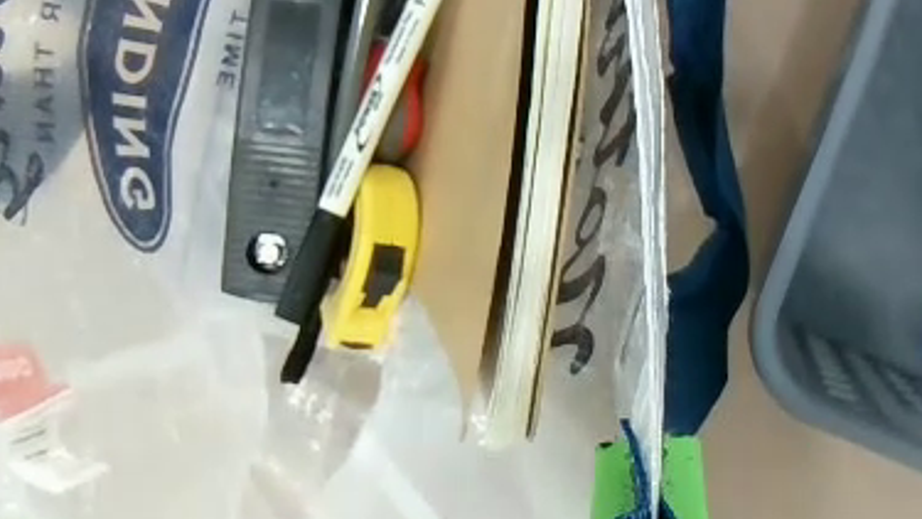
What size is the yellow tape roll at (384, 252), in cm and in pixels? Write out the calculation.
Physical size: about 6.4 cm
Edges: (354, 347), (402, 171)
Size in the image = sqrt((402 - 354)^2 + (347 - 171)^2) = 182 px
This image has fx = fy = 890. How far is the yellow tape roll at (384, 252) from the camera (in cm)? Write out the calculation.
Distance = focal length * physical size / size in the image = 890 * 6.4 / 182 = 31.3 cm
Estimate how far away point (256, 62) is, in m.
0.29
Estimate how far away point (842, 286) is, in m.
0.33
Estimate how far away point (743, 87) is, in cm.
33.2
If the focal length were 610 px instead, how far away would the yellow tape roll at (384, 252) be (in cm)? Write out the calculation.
Distance = focal length * physical size / size in the image = 610 * 6.4 / 182 = 21.5 cm
